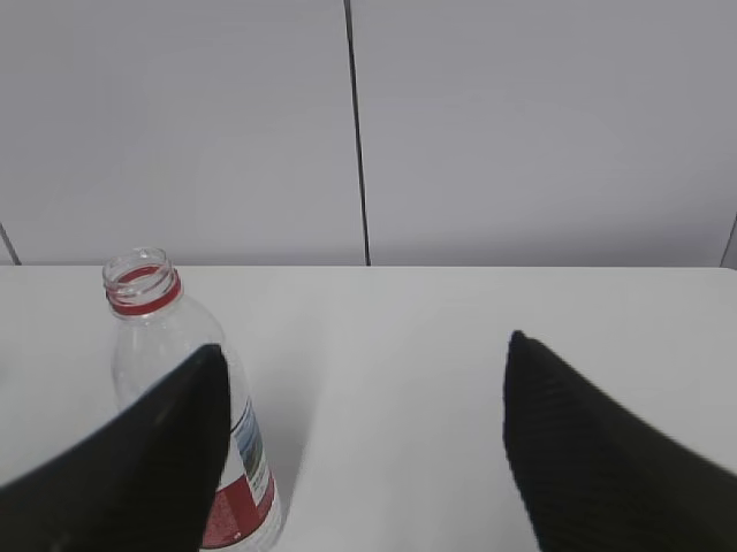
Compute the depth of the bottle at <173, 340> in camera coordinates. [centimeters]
26.9
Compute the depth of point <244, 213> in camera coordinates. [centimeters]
60.8
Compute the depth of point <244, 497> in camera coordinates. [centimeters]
32.7
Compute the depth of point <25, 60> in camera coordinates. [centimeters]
52.0
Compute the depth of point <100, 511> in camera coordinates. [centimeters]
6.6
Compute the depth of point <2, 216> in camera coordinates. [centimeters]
63.0
